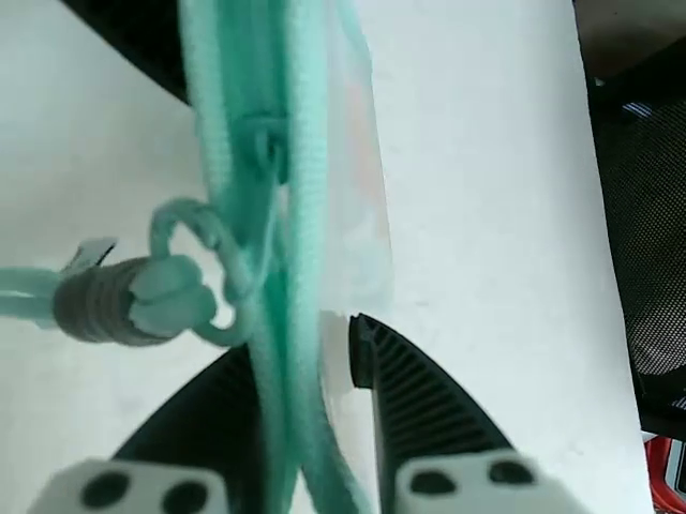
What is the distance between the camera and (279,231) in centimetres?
10.6

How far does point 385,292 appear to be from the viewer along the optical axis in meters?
0.296

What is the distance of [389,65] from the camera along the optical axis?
1.090 feet

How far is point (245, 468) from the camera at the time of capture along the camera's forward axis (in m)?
0.085

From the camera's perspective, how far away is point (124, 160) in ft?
0.738

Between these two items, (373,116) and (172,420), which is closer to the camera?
(172,420)

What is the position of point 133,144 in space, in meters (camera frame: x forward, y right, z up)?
(0.228, -0.096, 0.050)

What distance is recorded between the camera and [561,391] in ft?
1.245

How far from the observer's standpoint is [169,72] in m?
0.102

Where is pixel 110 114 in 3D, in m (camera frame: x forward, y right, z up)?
(0.224, -0.104, 0.063)

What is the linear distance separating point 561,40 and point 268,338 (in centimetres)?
46.2

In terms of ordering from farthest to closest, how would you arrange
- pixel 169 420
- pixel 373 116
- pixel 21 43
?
pixel 373 116
pixel 21 43
pixel 169 420

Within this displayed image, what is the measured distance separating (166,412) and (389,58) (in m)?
0.297

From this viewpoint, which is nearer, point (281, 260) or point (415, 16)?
point (281, 260)

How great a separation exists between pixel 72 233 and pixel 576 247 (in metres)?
0.379

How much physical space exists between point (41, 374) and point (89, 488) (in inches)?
5.75

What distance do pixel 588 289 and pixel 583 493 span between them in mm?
162

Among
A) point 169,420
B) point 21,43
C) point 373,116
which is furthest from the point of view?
point 373,116

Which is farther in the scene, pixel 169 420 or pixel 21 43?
pixel 21 43

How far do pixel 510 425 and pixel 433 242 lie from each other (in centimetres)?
14.2

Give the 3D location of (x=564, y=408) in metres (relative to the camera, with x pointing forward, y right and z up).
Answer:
(0.378, 0.175, -0.122)

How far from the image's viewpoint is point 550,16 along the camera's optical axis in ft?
1.464

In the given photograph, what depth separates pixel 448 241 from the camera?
0.337 metres
